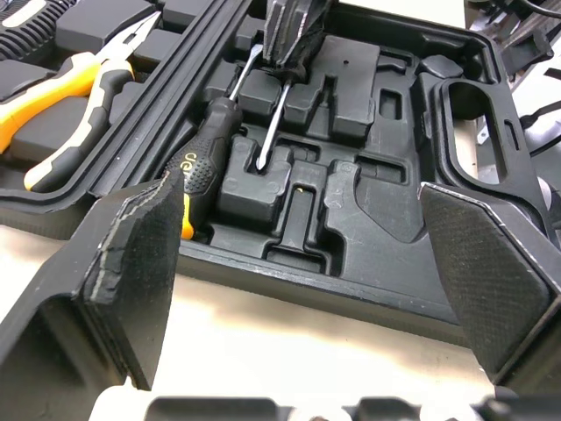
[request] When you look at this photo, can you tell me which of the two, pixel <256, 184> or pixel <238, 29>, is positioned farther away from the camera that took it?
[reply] Of pixel <256, 184> and pixel <238, 29>, the camera is farther from pixel <238, 29>.
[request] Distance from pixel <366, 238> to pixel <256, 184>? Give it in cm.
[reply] The Euclidean distance from pixel <256, 184> to pixel <366, 238> measures 5.5 cm.
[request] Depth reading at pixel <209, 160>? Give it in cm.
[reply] Pixel <209, 160> is at a depth of 15.7 cm.
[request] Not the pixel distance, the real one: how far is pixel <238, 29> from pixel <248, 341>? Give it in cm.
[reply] Measured point to point, pixel <238, 29> and pixel <248, 341> are 20.1 cm apart.
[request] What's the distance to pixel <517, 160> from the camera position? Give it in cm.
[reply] The camera sees pixel <517, 160> at a depth of 17.7 cm.
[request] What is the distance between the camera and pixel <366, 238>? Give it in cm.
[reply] In camera coordinates, pixel <366, 238> has a depth of 14.9 cm.
